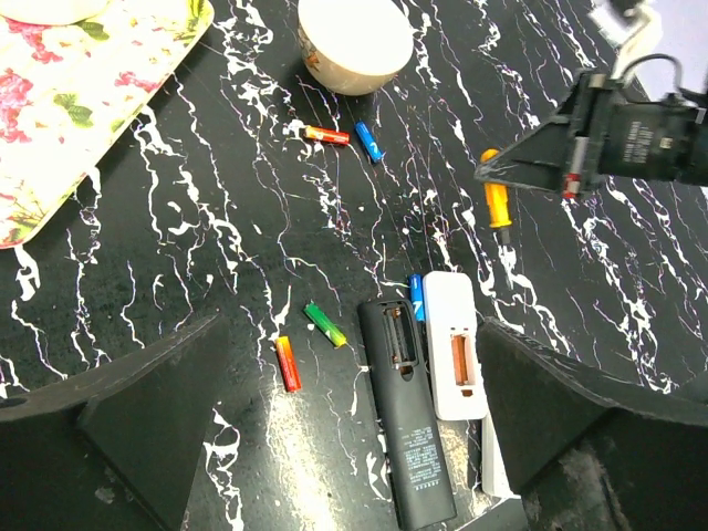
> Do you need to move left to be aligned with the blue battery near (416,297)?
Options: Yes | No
No
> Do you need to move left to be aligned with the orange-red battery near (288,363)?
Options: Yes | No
Yes
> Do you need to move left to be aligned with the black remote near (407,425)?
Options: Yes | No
No
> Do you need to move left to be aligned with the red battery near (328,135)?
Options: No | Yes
Yes
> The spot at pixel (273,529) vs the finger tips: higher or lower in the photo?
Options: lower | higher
lower
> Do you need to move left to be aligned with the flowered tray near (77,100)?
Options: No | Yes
Yes
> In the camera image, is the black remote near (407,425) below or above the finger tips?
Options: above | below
below
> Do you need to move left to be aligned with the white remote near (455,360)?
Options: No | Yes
No
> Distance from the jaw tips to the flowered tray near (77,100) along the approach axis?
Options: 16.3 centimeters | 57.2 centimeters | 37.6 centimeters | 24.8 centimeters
24.8 centimeters
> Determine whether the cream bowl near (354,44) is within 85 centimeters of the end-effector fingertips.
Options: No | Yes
Yes
